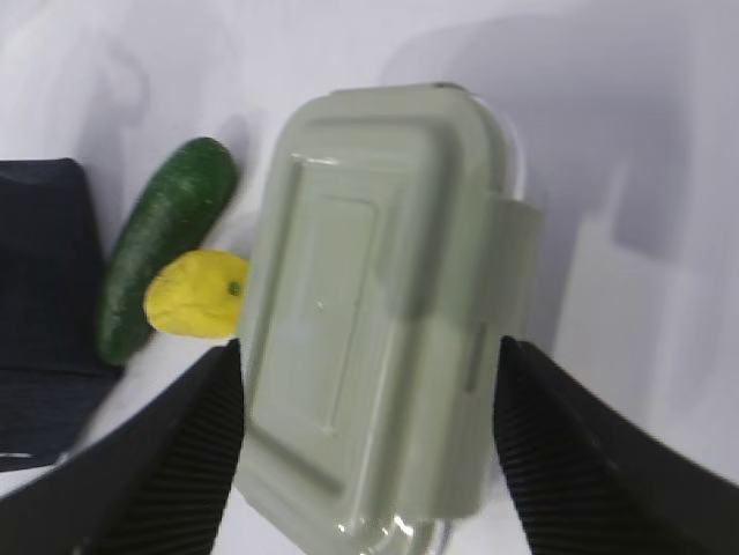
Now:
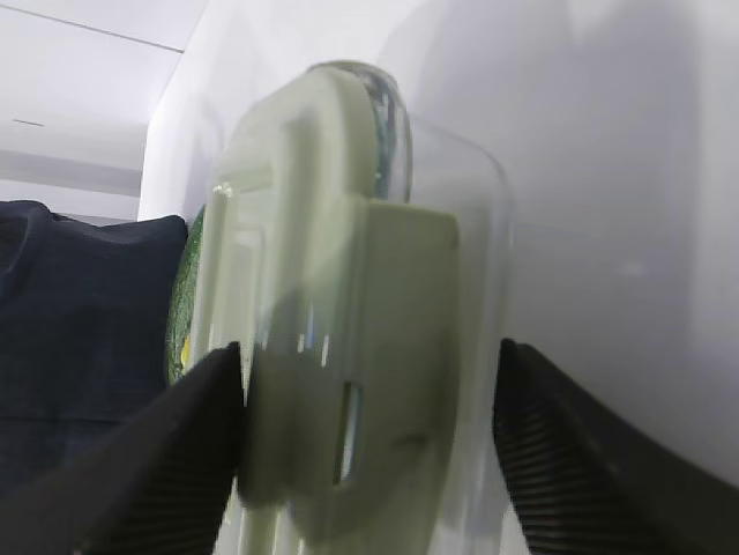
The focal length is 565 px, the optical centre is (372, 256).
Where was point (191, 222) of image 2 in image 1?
[91, 169]
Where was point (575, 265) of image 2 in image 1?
[593, 253]
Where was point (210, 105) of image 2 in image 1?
[127, 49]
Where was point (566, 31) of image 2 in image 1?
[593, 86]
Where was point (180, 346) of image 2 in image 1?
[122, 297]
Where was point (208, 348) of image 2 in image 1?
[276, 300]
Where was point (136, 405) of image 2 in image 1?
[53, 355]
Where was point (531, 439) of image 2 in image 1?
on the gripper
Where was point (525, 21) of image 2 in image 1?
[556, 69]
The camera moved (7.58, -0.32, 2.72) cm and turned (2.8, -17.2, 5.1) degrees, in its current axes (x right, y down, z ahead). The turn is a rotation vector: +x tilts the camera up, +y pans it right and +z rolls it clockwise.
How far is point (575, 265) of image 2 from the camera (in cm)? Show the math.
Match in image 1: (593, 253)
Lens distortion: small
Corrected for the turn = (593, 253) rotated by (-2.8, 17.2, -5.1) degrees = (822, 251)
Parallax in x = 822 - 575 = 247 px
Pixels from centre = 822 - 372 = 450 px
Depth = (focal length * move right - pixels from centre * move ahead) / parallax = (565 * 7.58 - 450 * 2.72) / 247 = (4282.7 - 1224) / 247 = 3058.7 / 247 = 12.4 cm
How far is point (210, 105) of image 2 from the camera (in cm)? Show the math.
Match in image 1: (127, 49)
Lens distortion: small
Corrected for the turn = (127, 49) rotated by (-2.8, 17.2, -5.1) degrees = (298, 108)
Parallax in x = 298 - 210 = 88 px
Pixels from centre = 298 - 372 = -74 px
Depth = (focal length * move right - pixels from centre * move ahead) / parallax = (565 * 7.58 - (-74) * 2.72) / 88 = (4282.7 - (-201.28)) / 88 = 4483.98 / 88 = 51.0 cm
